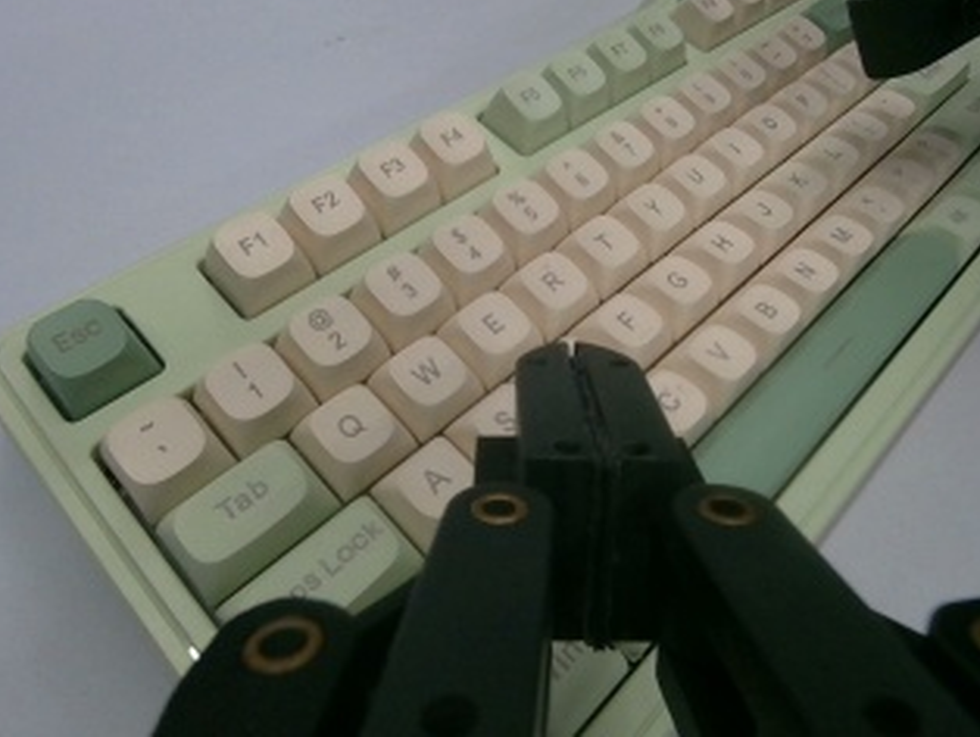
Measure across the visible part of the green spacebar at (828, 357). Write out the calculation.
True size ≈ 1.7 cm
Endpoints: (805, 335), (862, 389)
Size in pixels = √((862 - 805)² + (389 - 335)²) = 79 px
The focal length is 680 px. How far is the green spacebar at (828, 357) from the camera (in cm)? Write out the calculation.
Depth = focal length × true size / size in pixels = 680 × 1.7 / 79 = 14.6 cm
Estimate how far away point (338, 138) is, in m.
0.224
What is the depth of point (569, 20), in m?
0.279
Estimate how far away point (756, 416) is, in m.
0.144
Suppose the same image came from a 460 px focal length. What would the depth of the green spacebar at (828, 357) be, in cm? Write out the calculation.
Depth = focal length × true size / size in pixels = 460 × 1.7 / 79 = 9.9 cm
